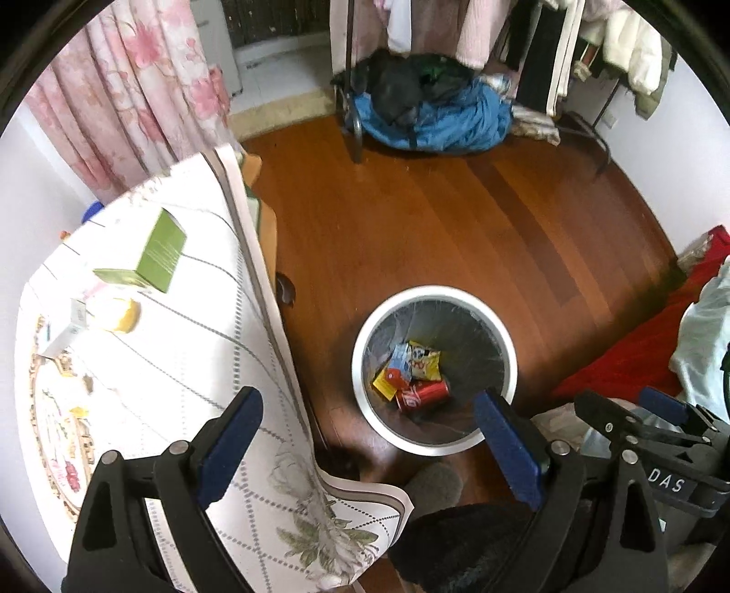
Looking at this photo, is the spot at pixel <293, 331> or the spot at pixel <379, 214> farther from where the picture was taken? spot at pixel <379, 214>
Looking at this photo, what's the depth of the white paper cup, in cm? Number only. Not in the image
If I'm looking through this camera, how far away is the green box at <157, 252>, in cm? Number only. 20.8
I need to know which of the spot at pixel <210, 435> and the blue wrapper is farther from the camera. blue wrapper
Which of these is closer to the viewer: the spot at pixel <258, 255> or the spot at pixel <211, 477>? spot at pixel <211, 477>
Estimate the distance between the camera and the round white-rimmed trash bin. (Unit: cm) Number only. 38.6
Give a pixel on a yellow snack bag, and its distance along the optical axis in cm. <424, 363>, 57.2 cm
